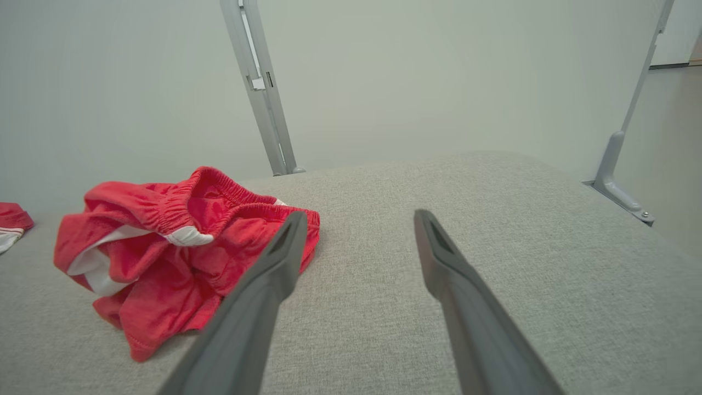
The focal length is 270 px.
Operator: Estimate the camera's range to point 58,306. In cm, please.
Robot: about 25.4 cm
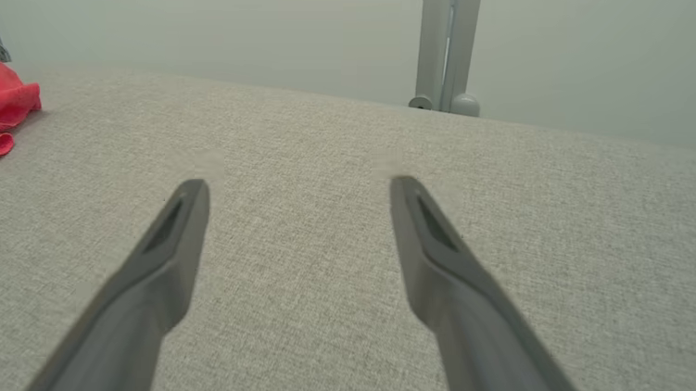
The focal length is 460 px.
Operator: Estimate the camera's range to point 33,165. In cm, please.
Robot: about 30.1 cm
